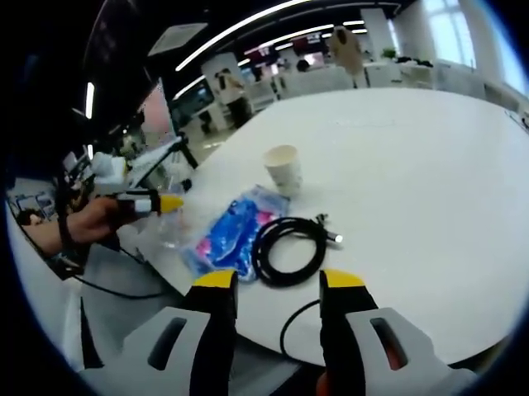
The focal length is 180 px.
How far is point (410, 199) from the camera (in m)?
0.221
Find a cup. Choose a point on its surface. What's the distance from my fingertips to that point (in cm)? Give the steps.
Where the fingertips would meet: at (287, 264), depth ≈ 12.8 cm
Cup: at (283, 168), depth ≈ 28.0 cm
Forward = object depth - fingertip depth = 28.0 - 12.8 = 15.2 cm
Right of the fingertips ≈ 0.5 cm
Down from the fingertips ≈ -9.5 cm
Total distance = √(forward² + right² + down²) = √(15.2² + 0.5² + (-9.5)²) = 17.9 cm
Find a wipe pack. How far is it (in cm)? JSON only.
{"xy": [227, 235], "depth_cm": 27.1}
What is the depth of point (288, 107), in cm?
87.8
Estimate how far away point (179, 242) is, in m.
0.345
